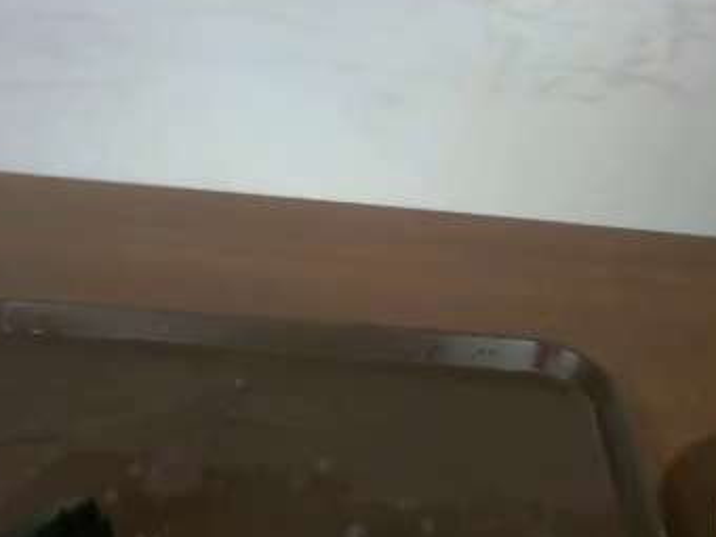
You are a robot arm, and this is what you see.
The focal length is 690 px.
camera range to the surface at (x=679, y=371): 41 cm
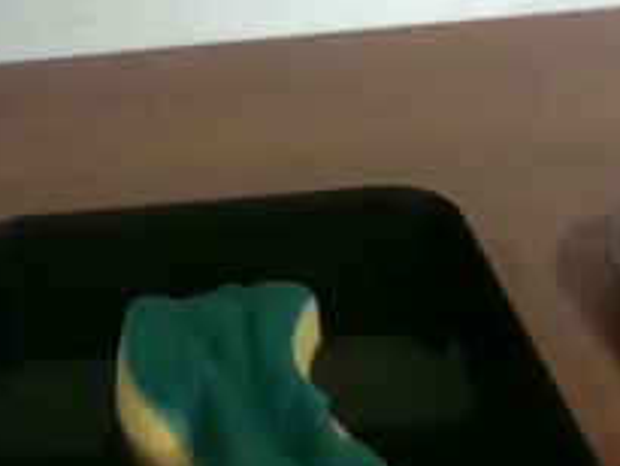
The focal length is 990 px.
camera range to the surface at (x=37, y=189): 47 cm
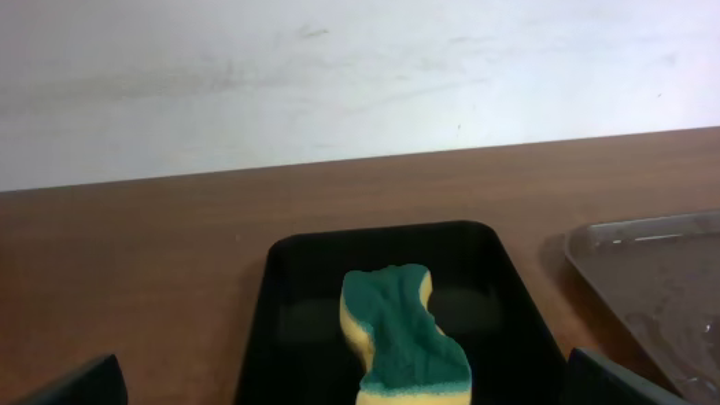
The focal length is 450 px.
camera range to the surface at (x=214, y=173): 63 cm
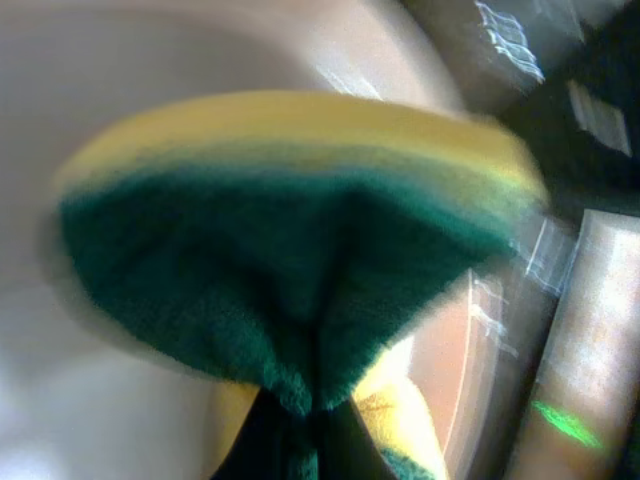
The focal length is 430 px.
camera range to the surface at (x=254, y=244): 8 cm
